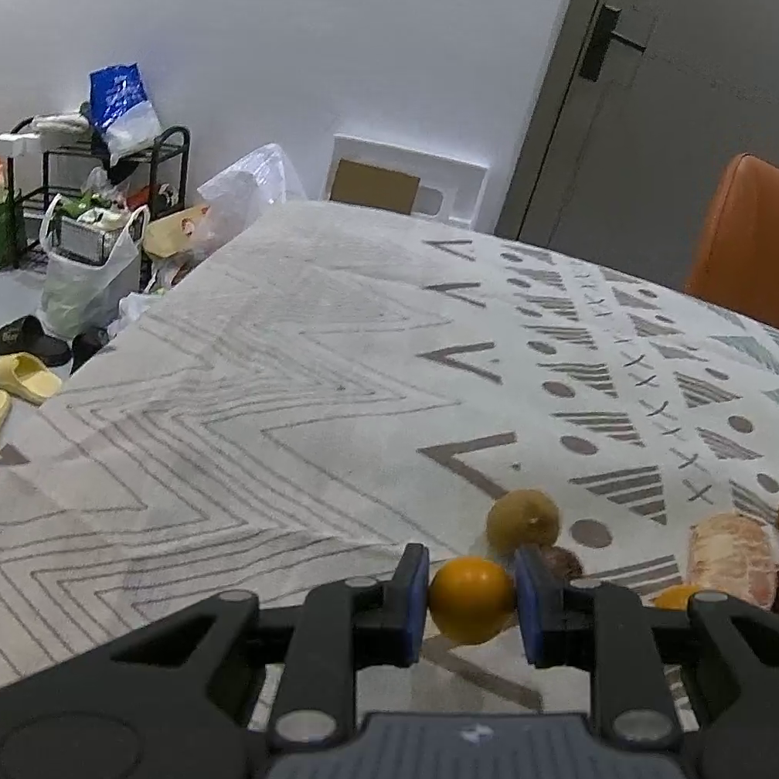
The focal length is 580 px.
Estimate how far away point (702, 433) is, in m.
0.314
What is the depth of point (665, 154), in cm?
151.9
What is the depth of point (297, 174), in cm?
146.6
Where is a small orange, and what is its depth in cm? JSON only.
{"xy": [471, 590], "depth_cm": 12.8}
